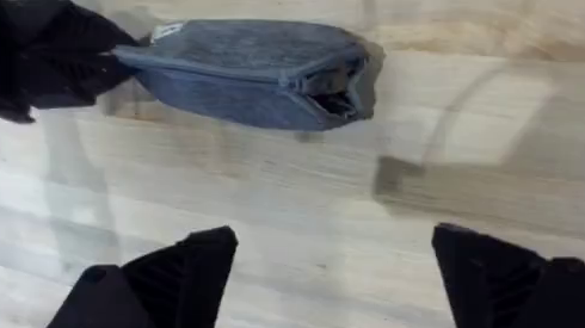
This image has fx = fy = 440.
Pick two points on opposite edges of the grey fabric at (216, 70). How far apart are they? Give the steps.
Real size ~ 21.0 cm
Edges: (125, 63), (371, 82)
Apparent size = sqrt((371 - 125)**2 + (82 - 63)**2) = 247 px
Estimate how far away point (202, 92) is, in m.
0.365
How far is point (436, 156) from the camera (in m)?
0.382
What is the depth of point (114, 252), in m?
0.531
